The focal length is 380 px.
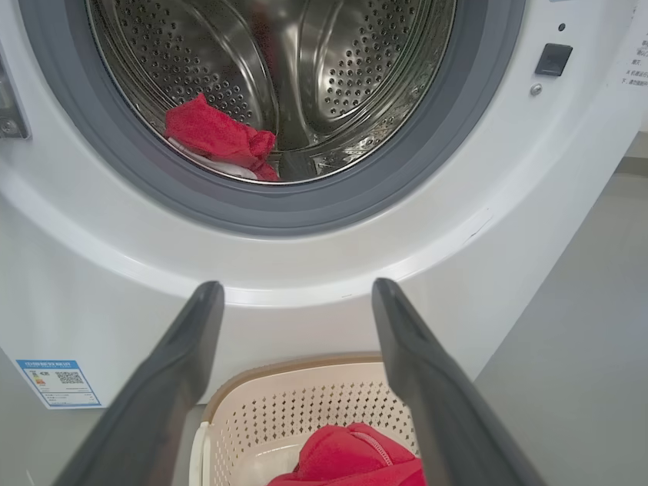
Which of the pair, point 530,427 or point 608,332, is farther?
point 608,332

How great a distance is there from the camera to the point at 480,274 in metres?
0.407

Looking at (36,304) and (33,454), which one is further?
(33,454)

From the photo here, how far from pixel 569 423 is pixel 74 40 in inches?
29.21

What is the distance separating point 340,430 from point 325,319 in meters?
0.132

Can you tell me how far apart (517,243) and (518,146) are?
0.101 metres

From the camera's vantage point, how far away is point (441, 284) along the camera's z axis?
1.342 ft

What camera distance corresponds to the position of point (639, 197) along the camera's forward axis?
111.2 centimetres

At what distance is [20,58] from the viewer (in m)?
0.223

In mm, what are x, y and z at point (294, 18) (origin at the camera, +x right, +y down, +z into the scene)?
(-41, -314, 512)

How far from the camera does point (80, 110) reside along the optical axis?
251 millimetres

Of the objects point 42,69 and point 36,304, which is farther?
point 36,304

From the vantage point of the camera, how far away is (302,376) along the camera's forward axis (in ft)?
1.504

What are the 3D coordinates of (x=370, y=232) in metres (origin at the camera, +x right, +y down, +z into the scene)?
(0.044, -0.010, 0.373)

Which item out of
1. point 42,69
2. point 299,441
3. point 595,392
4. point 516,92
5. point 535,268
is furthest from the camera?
point 595,392

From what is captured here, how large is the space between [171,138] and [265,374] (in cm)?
27.8

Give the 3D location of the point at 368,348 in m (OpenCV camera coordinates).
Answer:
(0.053, 0.128, 0.471)

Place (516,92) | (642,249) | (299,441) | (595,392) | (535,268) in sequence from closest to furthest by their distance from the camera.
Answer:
(516,92), (535,268), (299,441), (595,392), (642,249)

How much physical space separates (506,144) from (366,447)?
333 mm

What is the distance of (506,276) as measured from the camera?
0.415 meters

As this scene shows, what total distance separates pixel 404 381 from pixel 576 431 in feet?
2.115

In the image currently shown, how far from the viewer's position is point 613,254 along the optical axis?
904 millimetres

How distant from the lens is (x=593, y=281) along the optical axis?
828mm
